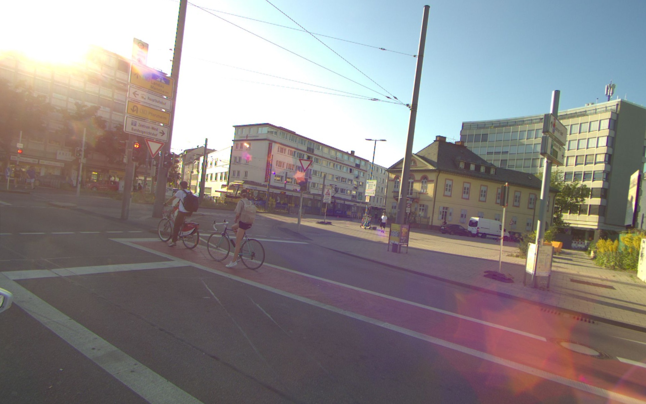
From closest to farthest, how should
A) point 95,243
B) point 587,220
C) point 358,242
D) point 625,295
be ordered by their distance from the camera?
point 95,243, point 625,295, point 358,242, point 587,220

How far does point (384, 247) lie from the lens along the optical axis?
16986 millimetres

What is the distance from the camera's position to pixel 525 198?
5666 cm

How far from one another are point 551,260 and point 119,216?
16.7m

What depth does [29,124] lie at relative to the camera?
122 feet

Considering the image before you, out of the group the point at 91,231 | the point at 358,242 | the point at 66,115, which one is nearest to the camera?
the point at 91,231

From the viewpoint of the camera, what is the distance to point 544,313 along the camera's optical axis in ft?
24.3

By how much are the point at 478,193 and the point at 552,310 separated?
163 feet

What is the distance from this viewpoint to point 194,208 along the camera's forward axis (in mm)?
8994

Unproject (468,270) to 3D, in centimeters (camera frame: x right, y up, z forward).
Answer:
(518, -204, 1193)

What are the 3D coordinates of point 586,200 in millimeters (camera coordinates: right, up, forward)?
(51856, 1991, 65678)

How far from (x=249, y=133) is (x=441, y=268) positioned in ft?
206

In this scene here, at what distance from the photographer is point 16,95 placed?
36.8m

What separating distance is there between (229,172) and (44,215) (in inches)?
2418

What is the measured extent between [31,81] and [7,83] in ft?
20.7

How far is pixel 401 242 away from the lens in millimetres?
14827

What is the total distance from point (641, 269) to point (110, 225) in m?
22.1

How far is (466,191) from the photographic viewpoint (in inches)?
2068

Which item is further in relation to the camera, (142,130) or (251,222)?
(142,130)

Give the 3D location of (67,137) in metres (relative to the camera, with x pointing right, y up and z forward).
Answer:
(-35.58, 9.78, 45.98)

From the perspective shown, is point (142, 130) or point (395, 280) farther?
point (142, 130)

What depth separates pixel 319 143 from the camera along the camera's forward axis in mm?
77834

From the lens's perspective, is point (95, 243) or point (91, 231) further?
point (91, 231)
